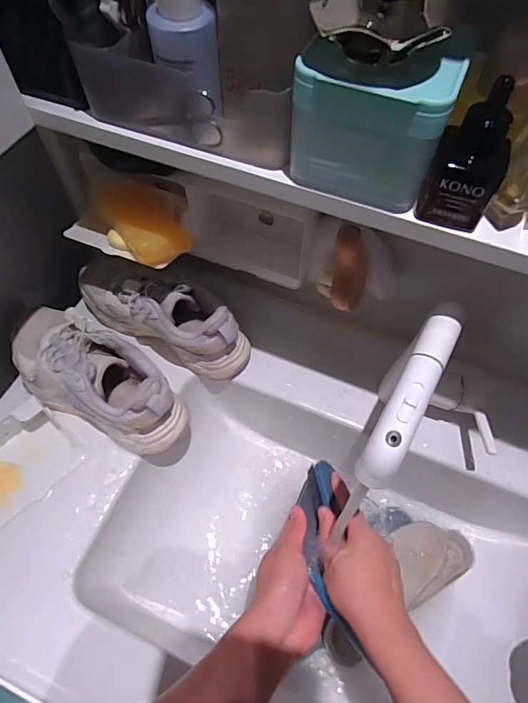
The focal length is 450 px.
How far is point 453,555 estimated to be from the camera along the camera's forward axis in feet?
1.883

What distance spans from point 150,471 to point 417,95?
19.19 inches

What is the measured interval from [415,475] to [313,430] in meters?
0.179

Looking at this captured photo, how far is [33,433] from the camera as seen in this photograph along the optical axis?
53.4cm

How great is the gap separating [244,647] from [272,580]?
0.057m

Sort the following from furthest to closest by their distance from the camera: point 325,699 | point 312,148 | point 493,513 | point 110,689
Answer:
point 493,513 > point 325,699 > point 110,689 > point 312,148

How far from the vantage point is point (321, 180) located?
307mm

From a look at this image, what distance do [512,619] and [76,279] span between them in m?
0.684

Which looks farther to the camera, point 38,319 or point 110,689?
point 38,319

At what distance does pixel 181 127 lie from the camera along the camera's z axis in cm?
32.8

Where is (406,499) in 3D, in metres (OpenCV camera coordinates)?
(0.202, 0.210, 0.636)

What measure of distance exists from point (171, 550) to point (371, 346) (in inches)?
14.24

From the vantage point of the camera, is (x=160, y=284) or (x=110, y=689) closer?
(x=110, y=689)

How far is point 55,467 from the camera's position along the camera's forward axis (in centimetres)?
50.2

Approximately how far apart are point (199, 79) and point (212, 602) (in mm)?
556

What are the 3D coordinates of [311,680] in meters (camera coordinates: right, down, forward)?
(0.054, 0.376, 0.513)

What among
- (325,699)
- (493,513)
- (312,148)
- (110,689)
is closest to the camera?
(312,148)

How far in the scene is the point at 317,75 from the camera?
249 mm

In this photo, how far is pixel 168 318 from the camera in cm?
52.0

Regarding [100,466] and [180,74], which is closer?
[180,74]

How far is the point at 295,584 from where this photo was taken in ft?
1.254

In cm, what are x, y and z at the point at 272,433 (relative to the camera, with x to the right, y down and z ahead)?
(1.2, 11.3, 62.2)

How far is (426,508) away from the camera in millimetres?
625
